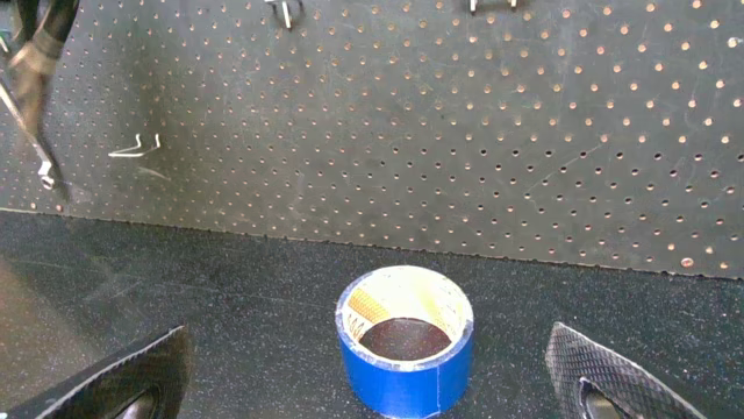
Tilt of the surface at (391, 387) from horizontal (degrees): 90
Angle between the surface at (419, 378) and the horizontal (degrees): 88
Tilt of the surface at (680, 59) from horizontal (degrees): 82
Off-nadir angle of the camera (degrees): 60
